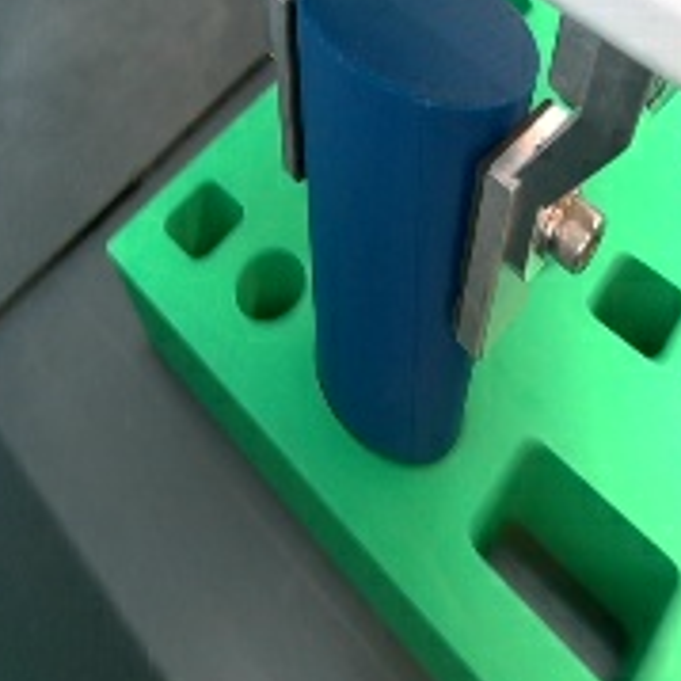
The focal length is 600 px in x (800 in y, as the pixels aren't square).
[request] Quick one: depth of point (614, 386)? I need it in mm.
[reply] 191 mm, roughly.
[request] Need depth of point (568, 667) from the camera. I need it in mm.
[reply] Somewhere near 156 mm.
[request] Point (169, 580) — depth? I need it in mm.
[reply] Point (169, 580) sits about 228 mm away.
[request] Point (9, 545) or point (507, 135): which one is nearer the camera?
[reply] Should be point (507, 135).
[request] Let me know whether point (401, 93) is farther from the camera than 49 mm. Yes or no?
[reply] Yes
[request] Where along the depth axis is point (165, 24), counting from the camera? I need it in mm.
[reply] It's about 326 mm away.
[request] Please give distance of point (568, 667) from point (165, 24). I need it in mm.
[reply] The distance is about 302 mm.
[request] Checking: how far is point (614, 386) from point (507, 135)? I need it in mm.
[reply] Best guess: 99 mm.
